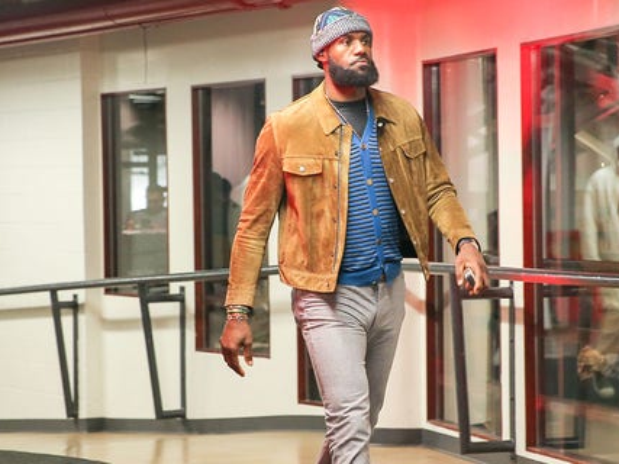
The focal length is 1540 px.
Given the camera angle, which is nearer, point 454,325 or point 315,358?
point 315,358

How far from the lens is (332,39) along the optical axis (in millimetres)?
4696

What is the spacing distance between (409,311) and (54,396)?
3924 mm

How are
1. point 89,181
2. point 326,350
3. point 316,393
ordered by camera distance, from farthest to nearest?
1. point 89,181
2. point 316,393
3. point 326,350

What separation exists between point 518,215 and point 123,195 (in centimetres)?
440

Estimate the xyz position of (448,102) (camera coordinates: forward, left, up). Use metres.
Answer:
(8.07, -0.73, 0.68)

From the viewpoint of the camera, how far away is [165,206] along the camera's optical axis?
10.7 meters

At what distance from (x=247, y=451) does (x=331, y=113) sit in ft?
12.8

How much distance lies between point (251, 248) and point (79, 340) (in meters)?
6.44

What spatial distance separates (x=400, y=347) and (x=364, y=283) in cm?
365

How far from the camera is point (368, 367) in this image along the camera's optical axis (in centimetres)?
486

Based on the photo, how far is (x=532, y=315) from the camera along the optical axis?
23.9 ft

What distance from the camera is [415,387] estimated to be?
8.34 metres

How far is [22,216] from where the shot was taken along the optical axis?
1160cm

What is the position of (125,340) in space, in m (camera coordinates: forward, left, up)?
(10.97, 1.31, -0.77)

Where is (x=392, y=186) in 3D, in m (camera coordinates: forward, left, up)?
(4.73, -0.25, 0.14)

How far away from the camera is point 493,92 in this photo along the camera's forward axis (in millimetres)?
7618

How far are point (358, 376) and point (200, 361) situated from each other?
568cm

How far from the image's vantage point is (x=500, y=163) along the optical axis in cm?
747

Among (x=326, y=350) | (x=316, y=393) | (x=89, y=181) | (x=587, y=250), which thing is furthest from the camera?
(x=89, y=181)

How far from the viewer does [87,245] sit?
11.1 m

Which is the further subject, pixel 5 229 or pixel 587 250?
pixel 5 229

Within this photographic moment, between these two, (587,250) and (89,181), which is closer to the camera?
(587,250)
